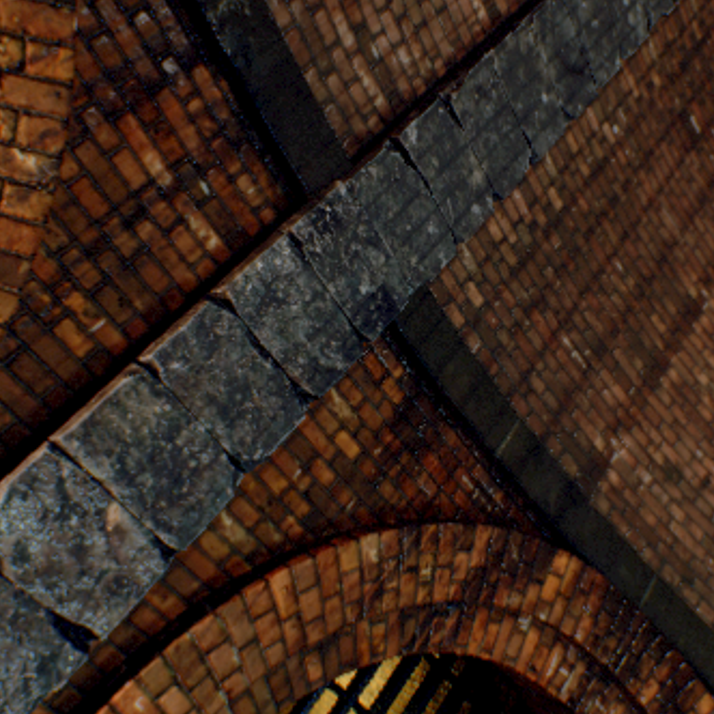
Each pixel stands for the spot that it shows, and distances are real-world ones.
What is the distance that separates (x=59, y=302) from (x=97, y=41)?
926mm

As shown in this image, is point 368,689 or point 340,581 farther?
point 368,689

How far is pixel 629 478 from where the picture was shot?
170 inches

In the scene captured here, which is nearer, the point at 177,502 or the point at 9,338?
the point at 9,338

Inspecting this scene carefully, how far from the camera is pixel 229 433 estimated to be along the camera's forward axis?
2.84 meters

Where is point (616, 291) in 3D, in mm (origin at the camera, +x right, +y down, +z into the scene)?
(1741, -442, 4423)

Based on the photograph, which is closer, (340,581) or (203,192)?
(203,192)

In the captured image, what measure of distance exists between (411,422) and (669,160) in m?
2.91

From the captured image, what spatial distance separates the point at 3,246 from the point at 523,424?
8.85ft

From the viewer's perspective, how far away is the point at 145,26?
2.54 metres

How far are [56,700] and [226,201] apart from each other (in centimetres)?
201

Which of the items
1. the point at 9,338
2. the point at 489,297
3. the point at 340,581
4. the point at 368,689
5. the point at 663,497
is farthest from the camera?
the point at 368,689

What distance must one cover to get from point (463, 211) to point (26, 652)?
2579 mm

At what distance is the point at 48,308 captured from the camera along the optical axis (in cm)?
256

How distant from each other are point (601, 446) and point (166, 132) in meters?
3.12

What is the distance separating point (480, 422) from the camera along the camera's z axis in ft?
12.1

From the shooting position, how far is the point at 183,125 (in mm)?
2727

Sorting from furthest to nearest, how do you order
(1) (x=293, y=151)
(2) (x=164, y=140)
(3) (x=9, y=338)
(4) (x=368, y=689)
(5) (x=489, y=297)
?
(4) (x=368, y=689), (5) (x=489, y=297), (1) (x=293, y=151), (2) (x=164, y=140), (3) (x=9, y=338)

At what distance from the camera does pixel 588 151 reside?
4295 mm

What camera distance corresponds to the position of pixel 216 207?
2881 millimetres

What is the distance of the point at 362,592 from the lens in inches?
130

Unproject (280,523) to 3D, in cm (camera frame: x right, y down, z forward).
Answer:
(-33, 75, 324)

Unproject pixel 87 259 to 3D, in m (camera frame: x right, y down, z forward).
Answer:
(-0.97, -0.37, 2.61)
